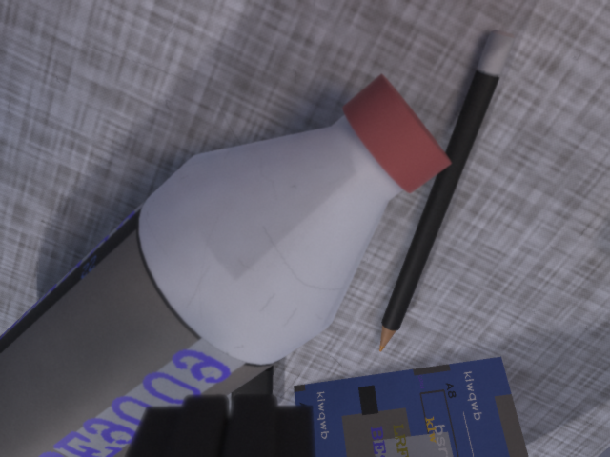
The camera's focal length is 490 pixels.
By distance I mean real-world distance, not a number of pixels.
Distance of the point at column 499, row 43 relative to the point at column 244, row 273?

3.9 inches

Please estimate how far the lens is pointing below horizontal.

64 deg

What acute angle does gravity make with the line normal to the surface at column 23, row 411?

24 deg

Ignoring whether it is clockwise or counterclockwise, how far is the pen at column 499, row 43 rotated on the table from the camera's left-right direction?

77 deg

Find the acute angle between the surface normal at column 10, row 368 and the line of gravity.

48 deg

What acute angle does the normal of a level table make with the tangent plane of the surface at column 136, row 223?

21 deg

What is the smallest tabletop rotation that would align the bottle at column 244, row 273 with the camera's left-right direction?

42 deg

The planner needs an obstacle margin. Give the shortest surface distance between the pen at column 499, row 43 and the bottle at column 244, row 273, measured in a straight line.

0.7 inches

